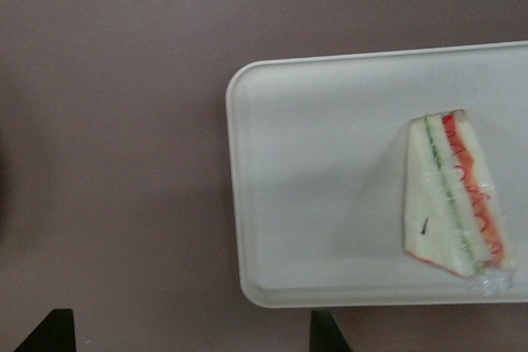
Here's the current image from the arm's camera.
Q: Looking at this picture, how long is the sandwich (inches)? Just the number.
A: 5.8
Q: What depth does the camera see the cream tray at (inches)? Just the number.
A: 15.9
